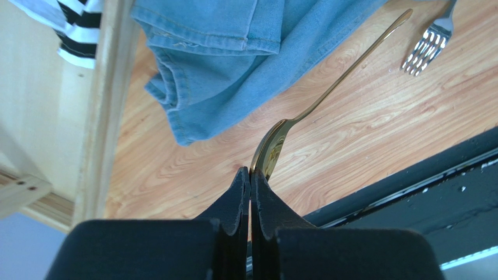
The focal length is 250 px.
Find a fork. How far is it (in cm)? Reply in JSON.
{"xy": [433, 42], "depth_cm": 27.8}
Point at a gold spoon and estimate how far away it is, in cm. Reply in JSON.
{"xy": [267, 154], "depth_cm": 15.4}
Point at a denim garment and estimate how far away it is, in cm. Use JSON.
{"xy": [235, 48], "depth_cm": 27.9}
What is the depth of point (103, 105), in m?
0.331
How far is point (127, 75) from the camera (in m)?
0.353
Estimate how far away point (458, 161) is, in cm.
32.8
